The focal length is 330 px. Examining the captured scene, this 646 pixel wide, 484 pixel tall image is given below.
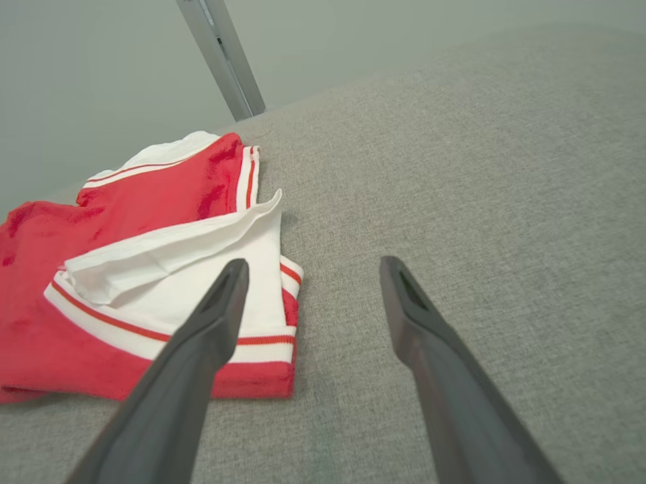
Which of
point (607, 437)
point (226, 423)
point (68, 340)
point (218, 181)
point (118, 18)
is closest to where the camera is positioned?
point (607, 437)

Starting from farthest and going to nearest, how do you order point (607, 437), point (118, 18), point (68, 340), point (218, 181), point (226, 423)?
point (118, 18)
point (218, 181)
point (68, 340)
point (226, 423)
point (607, 437)

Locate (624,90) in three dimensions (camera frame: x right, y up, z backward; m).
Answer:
(0.214, 0.108, -0.238)

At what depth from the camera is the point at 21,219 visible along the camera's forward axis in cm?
28.7

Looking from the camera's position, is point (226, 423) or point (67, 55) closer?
point (226, 423)

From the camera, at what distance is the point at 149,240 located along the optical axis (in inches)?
7.59

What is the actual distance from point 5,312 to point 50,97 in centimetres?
55.5

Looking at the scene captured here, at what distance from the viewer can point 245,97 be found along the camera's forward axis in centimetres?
66.0

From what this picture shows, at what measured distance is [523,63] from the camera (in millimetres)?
296

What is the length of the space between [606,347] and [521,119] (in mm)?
166

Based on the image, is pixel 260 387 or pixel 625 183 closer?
pixel 260 387

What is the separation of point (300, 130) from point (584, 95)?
219mm

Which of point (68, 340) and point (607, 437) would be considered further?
point (68, 340)

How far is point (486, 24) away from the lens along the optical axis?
65.1 cm

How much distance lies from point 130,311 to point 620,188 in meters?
0.28

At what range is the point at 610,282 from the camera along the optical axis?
15.0 cm

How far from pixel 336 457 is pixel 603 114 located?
0.27m

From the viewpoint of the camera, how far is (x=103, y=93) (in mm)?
587

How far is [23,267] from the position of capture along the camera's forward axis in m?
0.24

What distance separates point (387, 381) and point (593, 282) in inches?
4.02

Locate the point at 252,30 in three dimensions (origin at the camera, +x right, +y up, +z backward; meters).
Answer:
(-0.125, 0.378, -0.576)

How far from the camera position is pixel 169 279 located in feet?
0.63

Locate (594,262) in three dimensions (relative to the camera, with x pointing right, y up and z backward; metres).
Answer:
(0.125, -0.010, -0.157)
